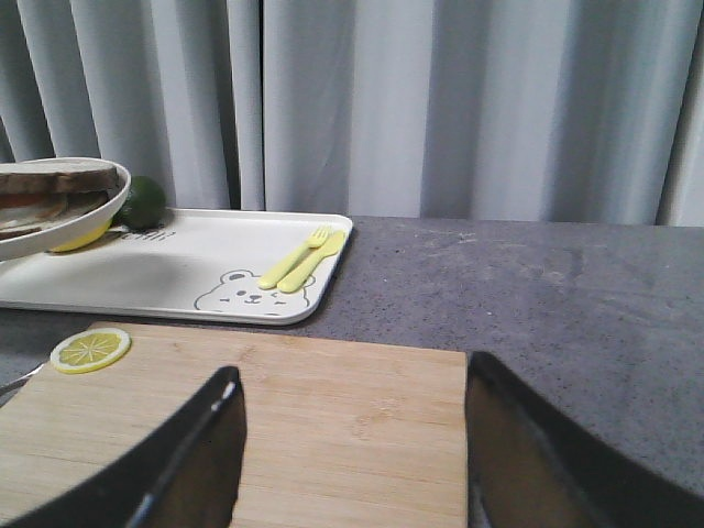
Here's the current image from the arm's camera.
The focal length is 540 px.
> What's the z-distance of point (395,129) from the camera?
~72.8cm.
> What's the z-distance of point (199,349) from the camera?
~44.0cm.
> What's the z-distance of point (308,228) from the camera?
~70.8cm.
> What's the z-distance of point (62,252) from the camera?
~65.5cm.
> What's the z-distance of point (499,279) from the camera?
~57.5cm.
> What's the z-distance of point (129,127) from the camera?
~79.4cm.
